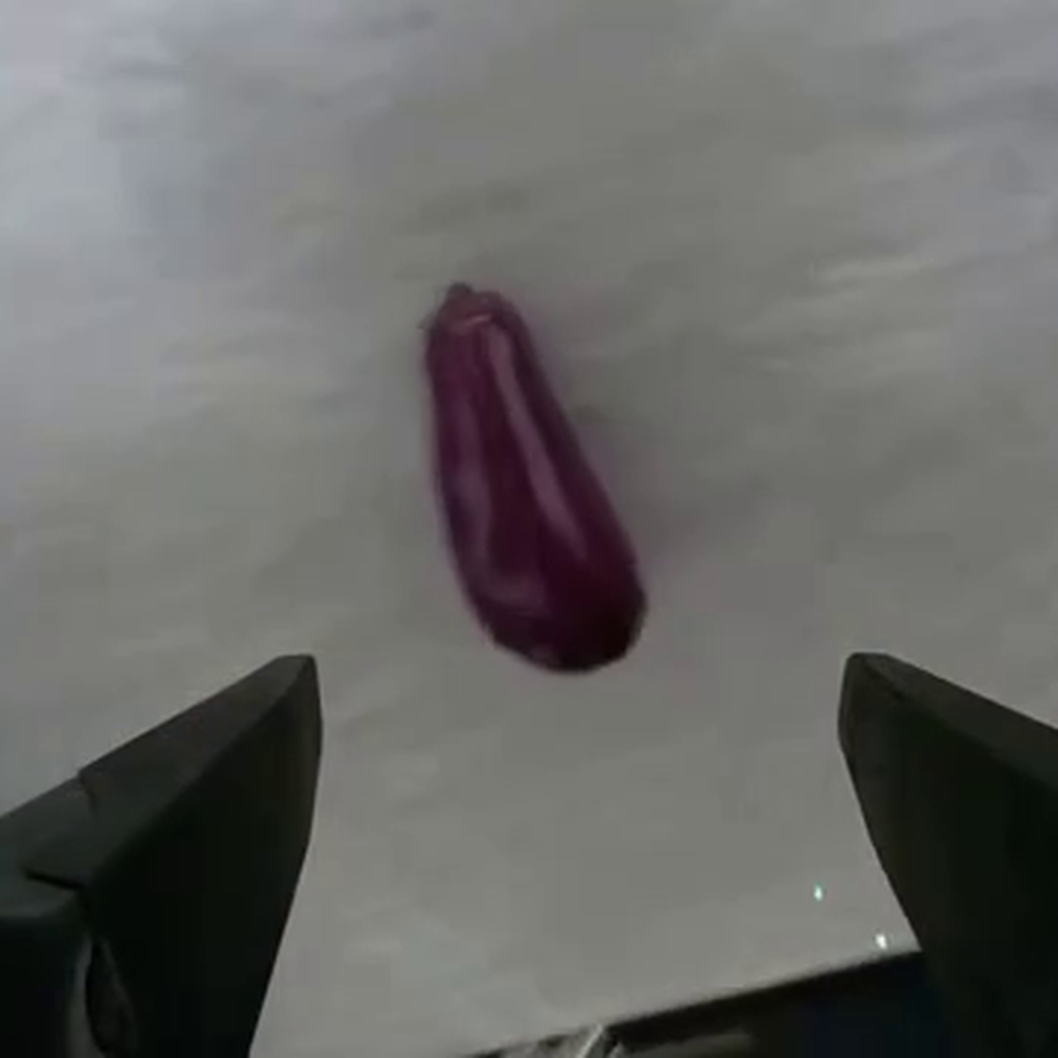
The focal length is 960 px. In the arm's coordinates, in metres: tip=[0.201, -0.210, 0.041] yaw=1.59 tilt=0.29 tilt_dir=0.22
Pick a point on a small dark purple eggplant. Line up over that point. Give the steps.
Small dark purple eggplant: at (530, 515)
Where the gripper would land: (558, 573)
Offset right in the image ≈ -0.003 m
Offset up in the image ≈ 0.007 m
Image right, in the arm's axes = (cos(yaw), sin(yaw)) = (cos(1.59), sin(1.59)) = (-0.019, 1.000)
Image up, in the arm's axes = (-sin(yaw), cos(yaw)) = (-1.000, -0.019)
Move = offset right × image right + offset up × image up = -0.003 × (-0.019, 1.000) + 0.007 × (-1.000, -0.019) = (-0.007, -0.003) m
Goal = tip + move = (0.201, -0.210) + (-0.007, -0.003) = (0.194, -0.213) m
Length of the move = √((-0.007)² + (-0.003)²) = 0.008 m
Lined up to begin with (within 0.02 m)? 0.008 < 0.02, so yes
